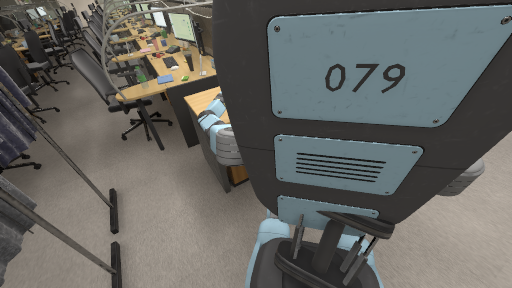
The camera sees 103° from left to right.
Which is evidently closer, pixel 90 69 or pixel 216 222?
pixel 216 222

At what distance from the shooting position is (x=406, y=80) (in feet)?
0.841

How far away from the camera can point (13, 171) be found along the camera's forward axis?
2266mm

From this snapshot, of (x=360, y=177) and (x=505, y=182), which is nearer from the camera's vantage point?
(x=360, y=177)

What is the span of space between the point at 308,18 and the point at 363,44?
72 mm

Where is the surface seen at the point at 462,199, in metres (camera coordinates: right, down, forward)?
(1.609, 0.432, 1.584)

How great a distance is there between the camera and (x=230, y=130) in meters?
0.615

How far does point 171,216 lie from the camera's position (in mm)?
1669

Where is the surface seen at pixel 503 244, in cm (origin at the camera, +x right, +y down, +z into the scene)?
(160.5, 65.2, 131.8)

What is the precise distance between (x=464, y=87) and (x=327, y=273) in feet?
1.783

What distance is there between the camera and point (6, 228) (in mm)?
820

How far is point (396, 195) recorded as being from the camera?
429mm

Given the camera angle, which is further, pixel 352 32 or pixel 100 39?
pixel 100 39

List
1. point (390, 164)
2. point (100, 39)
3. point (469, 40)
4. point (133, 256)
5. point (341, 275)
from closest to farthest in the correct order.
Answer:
point (469, 40) < point (390, 164) < point (341, 275) < point (133, 256) < point (100, 39)

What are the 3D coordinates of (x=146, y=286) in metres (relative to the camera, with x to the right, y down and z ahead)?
(-0.696, 0.906, 1.292)

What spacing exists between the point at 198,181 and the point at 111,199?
745 mm

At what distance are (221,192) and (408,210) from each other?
153.4 cm

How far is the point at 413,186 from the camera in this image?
15.67 inches

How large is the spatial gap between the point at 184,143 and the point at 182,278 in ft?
4.786

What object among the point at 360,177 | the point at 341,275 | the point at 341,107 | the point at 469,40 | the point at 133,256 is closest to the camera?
the point at 469,40

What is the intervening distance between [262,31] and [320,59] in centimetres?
8.2

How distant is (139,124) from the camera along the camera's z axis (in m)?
2.608

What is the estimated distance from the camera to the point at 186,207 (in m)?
1.725
